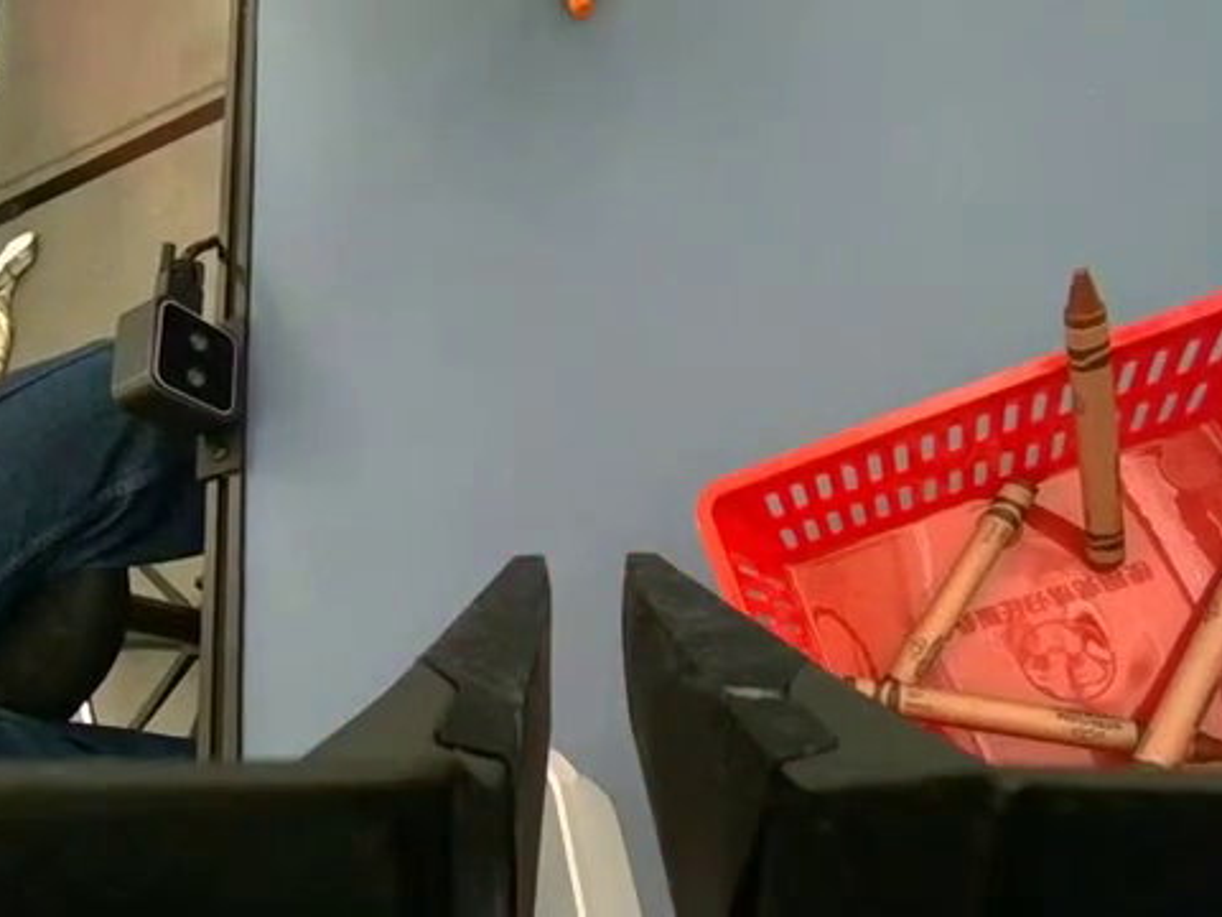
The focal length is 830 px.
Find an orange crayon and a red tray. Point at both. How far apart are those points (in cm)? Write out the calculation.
Orange crayon: pixel (1004, 518), depth ≈ 23.1 cm
Red tray: pixel (838, 523), depth ≈ 24.2 cm
Gap across the image ≈ 4.3 cm
Depth gap = 24.2 - 23.1 = 1.1 cm
Total distance = √(gap across the image² + depth gap²) = √(4.3² + 1.1²) = 4.4 cm
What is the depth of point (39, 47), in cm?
229.3
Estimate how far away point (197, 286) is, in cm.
37.7
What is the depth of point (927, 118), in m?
0.293
